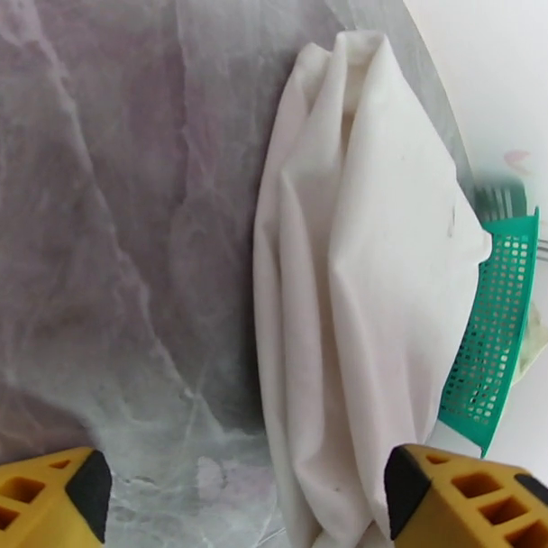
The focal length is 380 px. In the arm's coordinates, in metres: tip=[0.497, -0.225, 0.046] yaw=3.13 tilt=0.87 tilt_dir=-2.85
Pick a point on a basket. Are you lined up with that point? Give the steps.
Basket: at (478, 385)
Going straight down, the gripper lands at: (172, 417)
Gap right in the picture ≈ 0.415 m
Gap up in the picture ≈ -0.161 m, after correcting for the viewing angle (in raw pixels, the point is above the landing spot)
Picture right, in the arm's axes = (cos(yaw), sin(yaw)) = (cos(3.13), sin(3.13)) = (-1.000, 0.012)
Picture up, in the arm's axes = (-sin(yaw), cos(yaw)) = (-0.012, -1.000)
Move = gap right * picture right + gap up * picture up = 0.415 * (-1.000, 0.012) + (-0.161) * (-0.012, -1.000) = (-0.413, 0.166) m
New position = tip + move = (0.497, -0.225) + (-0.413, 0.166) = (0.084, -0.059) m
Length of the move = sqrt((-0.413)^2 + 0.166^2) = 0.445 m
Lined up (within 0.02 m)? 0.445 >= 0.02, so no
